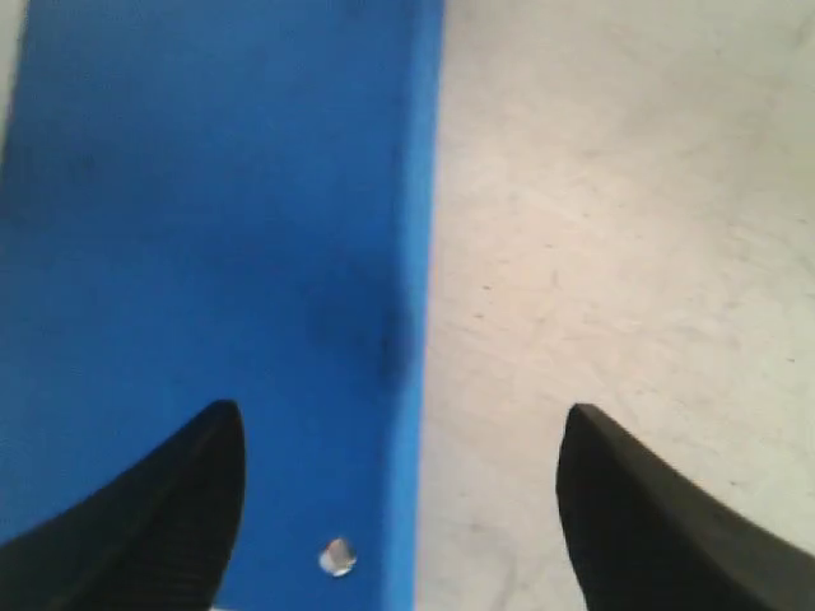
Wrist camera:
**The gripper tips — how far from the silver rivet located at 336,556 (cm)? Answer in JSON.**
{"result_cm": 5.7}

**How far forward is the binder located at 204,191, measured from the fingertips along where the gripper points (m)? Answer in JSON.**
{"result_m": 0.089}

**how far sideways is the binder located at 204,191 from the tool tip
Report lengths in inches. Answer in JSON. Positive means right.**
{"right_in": -2.4}

